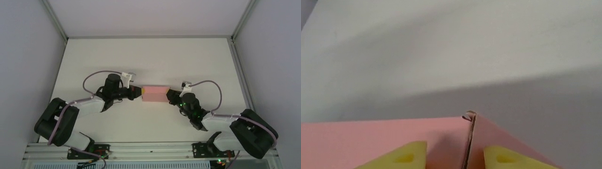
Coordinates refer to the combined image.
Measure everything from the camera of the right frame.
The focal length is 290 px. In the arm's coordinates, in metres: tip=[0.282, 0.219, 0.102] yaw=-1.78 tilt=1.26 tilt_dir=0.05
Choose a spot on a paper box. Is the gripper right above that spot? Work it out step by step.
Paper box: at (375, 139)
Where the gripper would land: (453, 156)
Offset right in the picture ≈ -0.039 m
Offset up in the picture ≈ 0.015 m
Picture right, in the arm's axes = (cos(yaw), sin(yaw)) = (cos(-1.78), sin(-1.78)) = (-0.208, -0.978)
Picture up, in the arm's axes = (-sin(yaw), cos(yaw)) = (0.978, -0.208)
Move = offset right × picture right + offset up × picture up = -0.039 × (-0.208, -0.978) + 0.015 × (0.978, -0.208) = (0.023, 0.035) m
New position = tip + move = (0.282, 0.219) + (0.023, 0.035) = (0.305, 0.254) m
Distance to move = √(0.023² + 0.035²) = 0.042 m
Lined up (within 0.02 m)? 0.042 ≥ 0.02, so no
